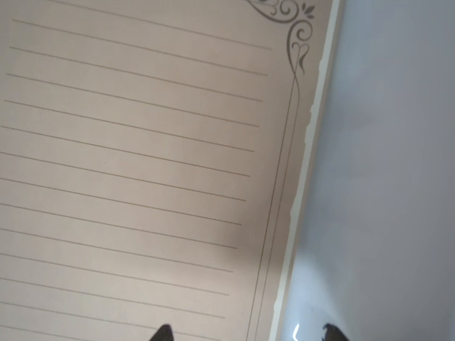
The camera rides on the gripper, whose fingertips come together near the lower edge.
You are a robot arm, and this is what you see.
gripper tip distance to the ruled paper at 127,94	0.117 m
